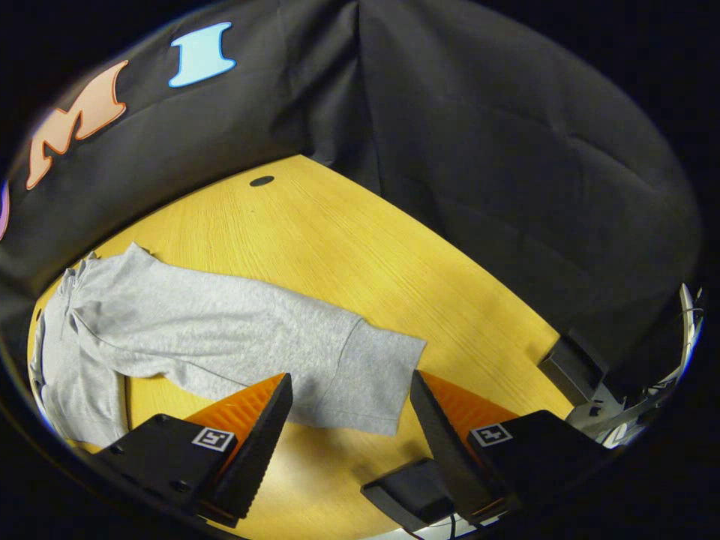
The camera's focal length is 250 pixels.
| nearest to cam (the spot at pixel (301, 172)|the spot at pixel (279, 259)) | The spot at pixel (279, 259) |
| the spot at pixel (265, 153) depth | 52.7cm |
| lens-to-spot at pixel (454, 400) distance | 9.8cm |
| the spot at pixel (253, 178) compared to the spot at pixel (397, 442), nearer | The spot at pixel (397, 442) |
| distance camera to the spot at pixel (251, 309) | 20.6cm |
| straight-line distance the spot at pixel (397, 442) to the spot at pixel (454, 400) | 6.0cm |
